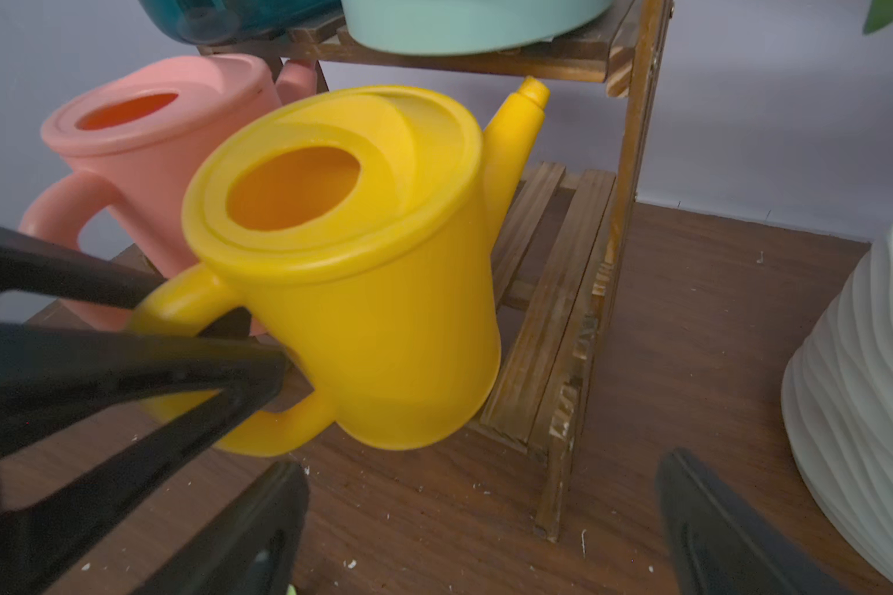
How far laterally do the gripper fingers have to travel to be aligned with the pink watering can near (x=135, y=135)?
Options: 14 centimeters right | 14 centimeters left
14 centimeters left

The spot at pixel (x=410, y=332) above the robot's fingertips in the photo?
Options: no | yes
yes

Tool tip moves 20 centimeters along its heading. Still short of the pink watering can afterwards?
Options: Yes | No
No

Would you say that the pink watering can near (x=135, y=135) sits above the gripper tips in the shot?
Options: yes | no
yes

